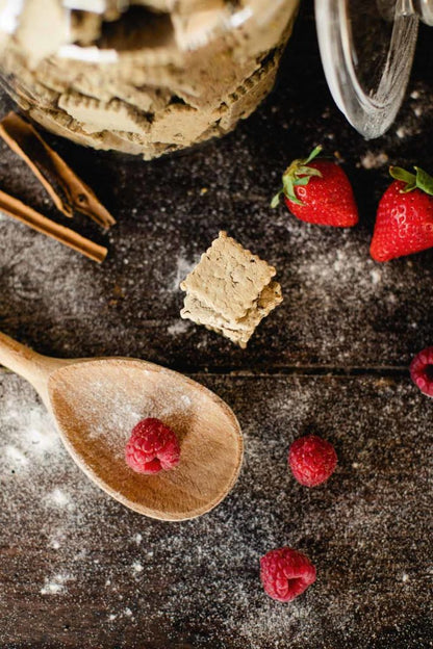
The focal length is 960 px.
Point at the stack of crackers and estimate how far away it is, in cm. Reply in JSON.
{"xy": [230, 290], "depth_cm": 36.7}
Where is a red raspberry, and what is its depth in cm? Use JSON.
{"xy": [286, 573], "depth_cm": 38.4}
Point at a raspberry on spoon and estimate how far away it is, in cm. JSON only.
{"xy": [152, 447], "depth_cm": 37.1}
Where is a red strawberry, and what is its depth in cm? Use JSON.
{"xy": [319, 192], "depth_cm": 37.9}
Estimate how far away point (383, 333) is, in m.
0.398
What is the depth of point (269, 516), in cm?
40.0
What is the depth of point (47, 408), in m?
0.394
